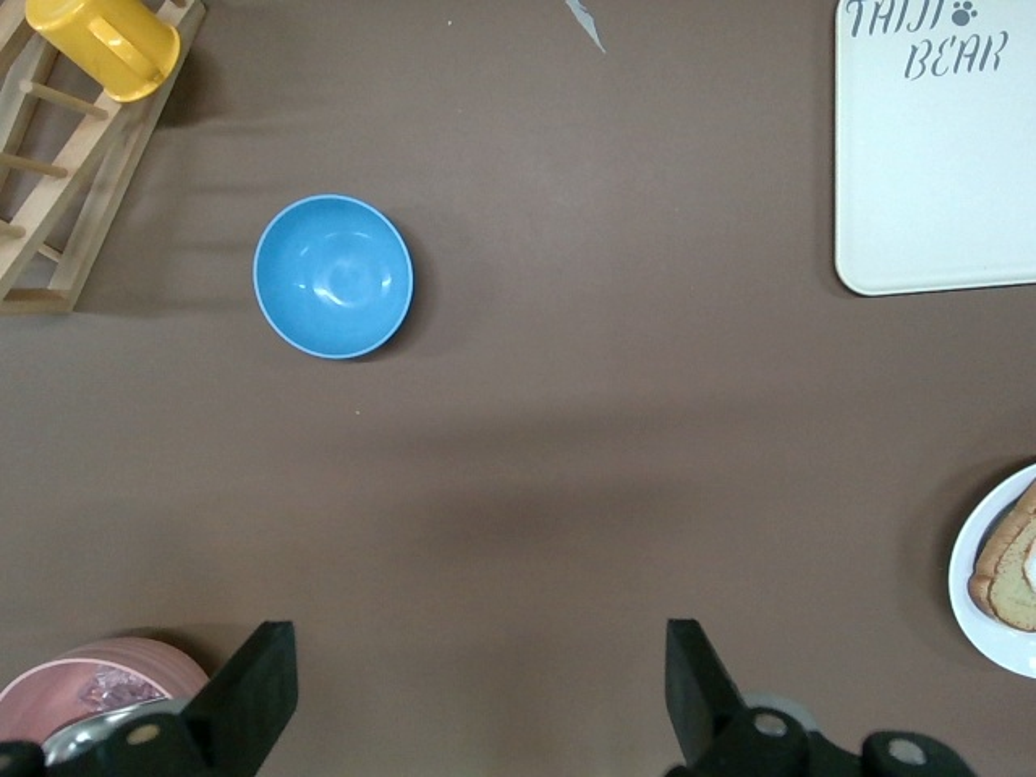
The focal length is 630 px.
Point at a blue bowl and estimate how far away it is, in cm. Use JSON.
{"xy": [332, 274], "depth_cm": 55.9}
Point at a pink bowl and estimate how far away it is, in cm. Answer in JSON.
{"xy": [41, 703], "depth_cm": 60.0}
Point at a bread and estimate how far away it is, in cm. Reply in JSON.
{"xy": [1001, 586], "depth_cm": 56.4}
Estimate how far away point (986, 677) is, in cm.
61.8
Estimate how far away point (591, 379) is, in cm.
58.0
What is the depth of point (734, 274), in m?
0.559
